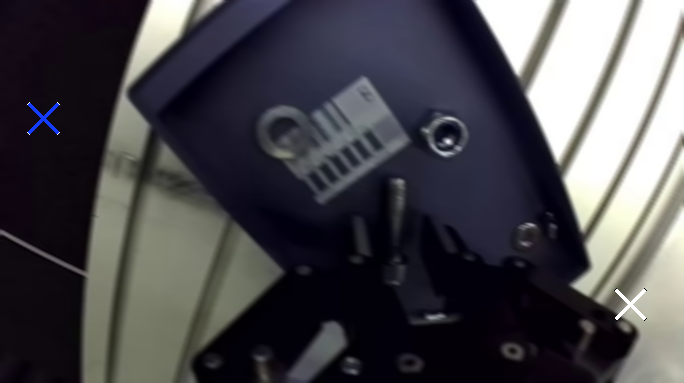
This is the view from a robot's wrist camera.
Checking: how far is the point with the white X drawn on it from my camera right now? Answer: ~8.8 inches
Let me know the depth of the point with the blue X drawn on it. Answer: ~40.6 inches
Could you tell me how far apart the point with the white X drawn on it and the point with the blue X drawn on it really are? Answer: ~57.9 inches
